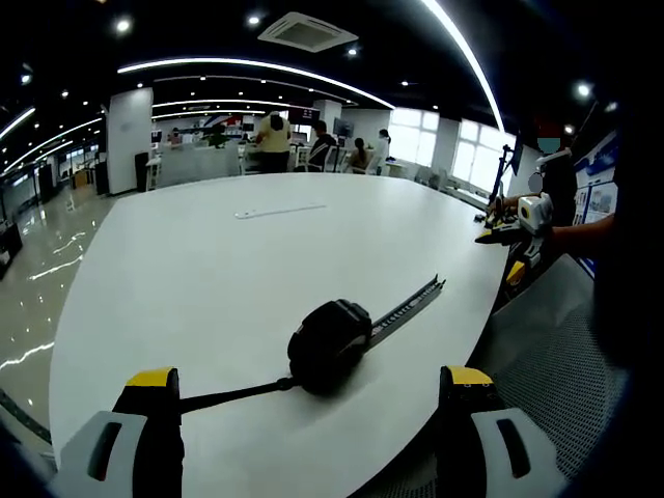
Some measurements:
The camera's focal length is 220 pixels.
The camera is separated from the tape measure at pixel column 330, row 343 by 17.4 cm.
Going straight from the surface at column 314, row 446 to the tape measure at pixel column 330, row 343 covers 10.3 cm.
The estimated distance from the surface at column 202, row 218 to the surface at column 377, row 180 is 120.0 cm.
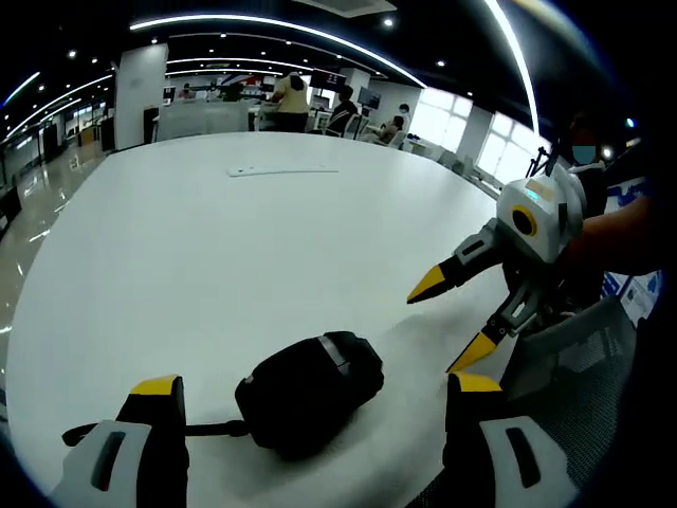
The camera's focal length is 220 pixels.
The camera is separated from the surface at column 312, row 228 by 33.1 cm.
Going straight from the tape measure at pixel column 312, row 393 to the surface at column 142, row 331 covers 18.0 cm.
The estimated distance from the surface at column 398, row 83 to the surface at column 355, row 429 is 744.4 cm.
